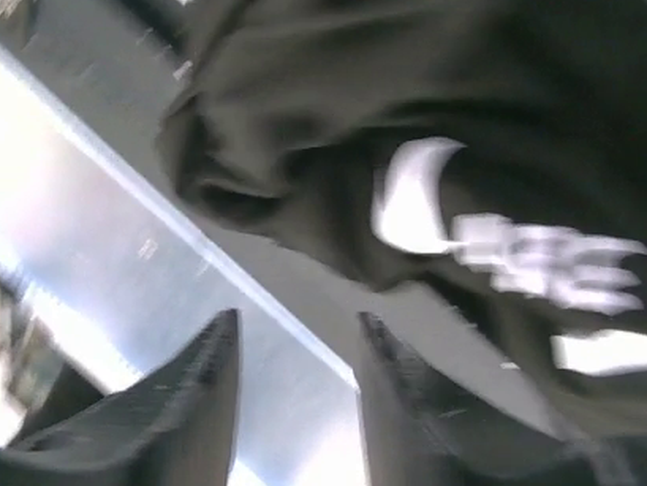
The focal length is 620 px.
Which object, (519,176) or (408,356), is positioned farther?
(519,176)

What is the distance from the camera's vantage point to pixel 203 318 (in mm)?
513

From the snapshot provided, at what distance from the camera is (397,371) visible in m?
0.100

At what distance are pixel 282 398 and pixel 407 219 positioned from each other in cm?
36.2

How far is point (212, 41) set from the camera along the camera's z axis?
0.646 feet

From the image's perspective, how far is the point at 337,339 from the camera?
0.419m

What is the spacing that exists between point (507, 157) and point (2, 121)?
442 millimetres

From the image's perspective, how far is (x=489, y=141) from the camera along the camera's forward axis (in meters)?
0.188

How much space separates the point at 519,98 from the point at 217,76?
9.5 cm

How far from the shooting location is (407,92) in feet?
0.601

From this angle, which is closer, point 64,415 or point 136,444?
point 136,444

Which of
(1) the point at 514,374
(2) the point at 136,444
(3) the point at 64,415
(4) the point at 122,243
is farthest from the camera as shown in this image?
(3) the point at 64,415

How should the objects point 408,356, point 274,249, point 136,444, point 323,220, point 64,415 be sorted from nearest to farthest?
point 136,444 < point 408,356 < point 323,220 < point 274,249 < point 64,415

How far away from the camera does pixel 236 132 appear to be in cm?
20.9

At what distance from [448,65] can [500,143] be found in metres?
0.028

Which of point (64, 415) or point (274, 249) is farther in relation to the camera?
point (64, 415)

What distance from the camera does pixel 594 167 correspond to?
7.15 inches

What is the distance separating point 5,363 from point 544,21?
946 mm

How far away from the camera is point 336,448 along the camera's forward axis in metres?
0.537

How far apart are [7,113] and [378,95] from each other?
1.301 ft

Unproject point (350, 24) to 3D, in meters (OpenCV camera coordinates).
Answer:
(0.008, -0.062, 0.177)

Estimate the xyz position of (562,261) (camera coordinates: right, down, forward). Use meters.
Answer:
(0.068, 0.005, 0.178)

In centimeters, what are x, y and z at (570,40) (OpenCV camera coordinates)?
(7.1, -5.8, 18.0)
